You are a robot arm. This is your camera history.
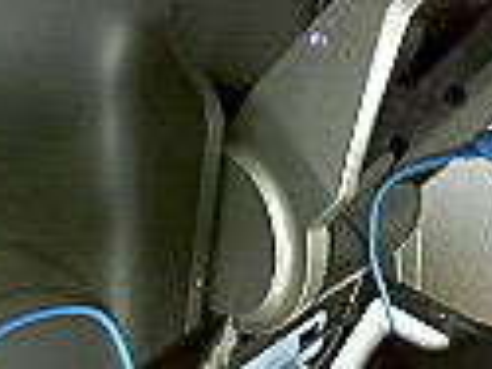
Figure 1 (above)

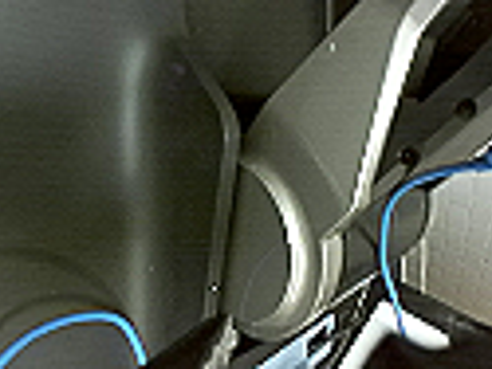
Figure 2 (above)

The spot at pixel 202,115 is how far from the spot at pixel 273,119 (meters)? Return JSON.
{"answer_m": 0.037}
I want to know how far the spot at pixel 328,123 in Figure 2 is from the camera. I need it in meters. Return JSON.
{"answer_m": 0.173}
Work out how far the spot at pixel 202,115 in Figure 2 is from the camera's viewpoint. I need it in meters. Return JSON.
{"answer_m": 0.188}
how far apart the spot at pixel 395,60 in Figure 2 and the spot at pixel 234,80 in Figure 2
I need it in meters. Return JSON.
{"answer_m": 0.143}
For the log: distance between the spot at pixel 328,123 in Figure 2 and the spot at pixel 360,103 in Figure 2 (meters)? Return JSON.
{"answer_m": 0.017}
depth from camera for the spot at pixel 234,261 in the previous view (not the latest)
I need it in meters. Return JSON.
{"answer_m": 0.199}
